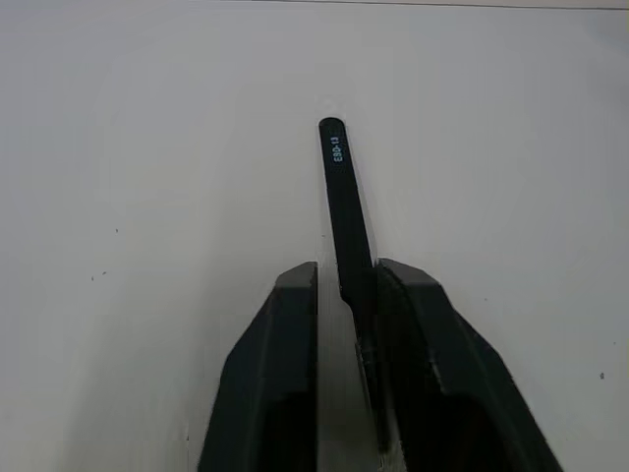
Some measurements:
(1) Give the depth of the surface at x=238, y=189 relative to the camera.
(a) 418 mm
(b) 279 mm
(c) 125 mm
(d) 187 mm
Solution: (c)
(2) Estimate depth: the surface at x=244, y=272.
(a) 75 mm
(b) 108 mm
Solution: (b)
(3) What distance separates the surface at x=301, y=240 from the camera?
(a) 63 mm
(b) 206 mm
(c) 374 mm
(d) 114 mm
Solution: (d)
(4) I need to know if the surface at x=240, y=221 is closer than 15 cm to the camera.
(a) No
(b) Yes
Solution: (b)
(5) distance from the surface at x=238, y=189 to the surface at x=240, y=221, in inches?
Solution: 0.5 in.
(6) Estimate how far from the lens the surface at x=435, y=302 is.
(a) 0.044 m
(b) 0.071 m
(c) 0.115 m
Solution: (b)
